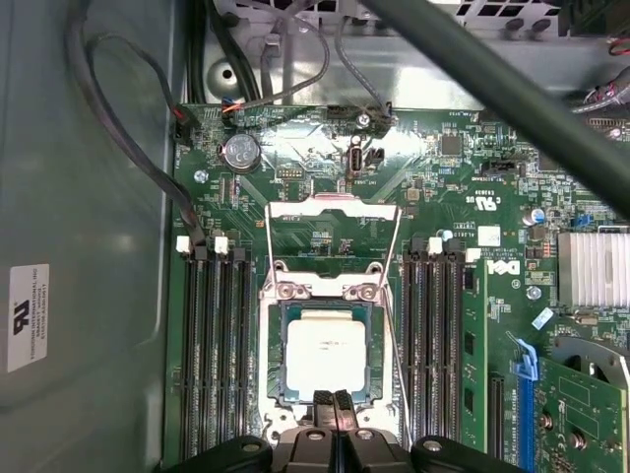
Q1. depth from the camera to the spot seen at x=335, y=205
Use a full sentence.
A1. The spot seen at x=335, y=205 is at a depth of 6.7 inches.

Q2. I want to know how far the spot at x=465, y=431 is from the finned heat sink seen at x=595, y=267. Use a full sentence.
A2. The direct distance between the spot at x=465, y=431 and the finned heat sink seen at x=595, y=267 works out to 4.6 inches.

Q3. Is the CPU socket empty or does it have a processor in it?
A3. The CPU socket has a processor in it.

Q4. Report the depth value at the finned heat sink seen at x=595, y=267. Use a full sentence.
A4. In camera coordinates, the finned heat sink seen at x=595, y=267 has a depth of 8.5 inches.

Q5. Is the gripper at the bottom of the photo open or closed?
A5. The gripper is closed, with its two fingertips together.

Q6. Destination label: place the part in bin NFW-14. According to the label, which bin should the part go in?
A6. The part should go in bin NFW-14.

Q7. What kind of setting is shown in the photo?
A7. It is the inside of an open computer case, with a green motherboard.

